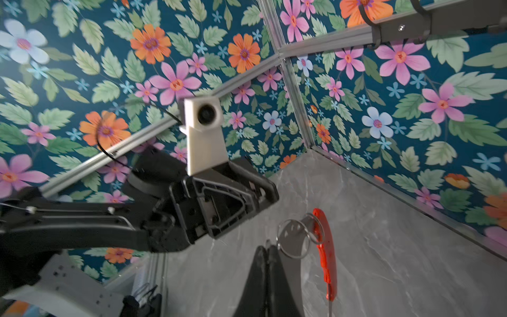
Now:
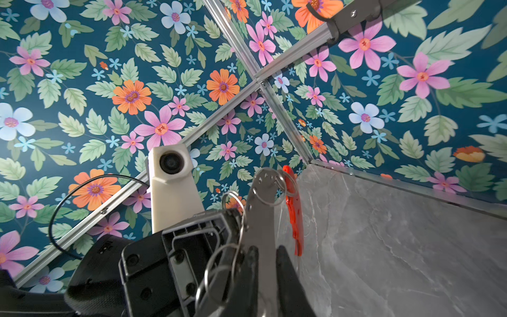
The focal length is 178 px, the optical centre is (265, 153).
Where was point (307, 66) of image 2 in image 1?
[336, 58]
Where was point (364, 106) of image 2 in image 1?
[380, 113]
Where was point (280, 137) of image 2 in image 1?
[289, 117]
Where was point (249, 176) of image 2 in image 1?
[252, 148]
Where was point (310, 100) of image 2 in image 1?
[328, 91]
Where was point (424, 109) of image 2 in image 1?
[433, 133]
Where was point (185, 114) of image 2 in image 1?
[202, 74]
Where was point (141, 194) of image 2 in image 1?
[149, 144]
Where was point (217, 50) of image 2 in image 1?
[245, 11]
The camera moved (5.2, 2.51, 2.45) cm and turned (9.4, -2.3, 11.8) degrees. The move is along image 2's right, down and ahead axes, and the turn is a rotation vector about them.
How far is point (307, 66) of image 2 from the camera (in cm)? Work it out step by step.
Match in image 1: (336, 58)
Lens distortion: small, but non-square pixels can throw off triangulation
Depth by eye ≈ 47.8 cm
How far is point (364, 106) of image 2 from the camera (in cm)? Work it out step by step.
Match in image 1: (380, 113)
Lens distortion: small
Corrected for the turn = (380, 113) rotated by (-9.4, 2.3, -11.8) degrees = (379, 119)
Disparity in x = 379 - 364 = 15 px
Pixels from centre = 379 - 265 = 114 px
Depth = (focal length * move right - pixels from centre * move ahead) / disparity = (178 * 5.2 - 114 * 2.45) / 15 = (925.6 - 279.3) / 15 = 646.3 / 15 = 43.1 cm
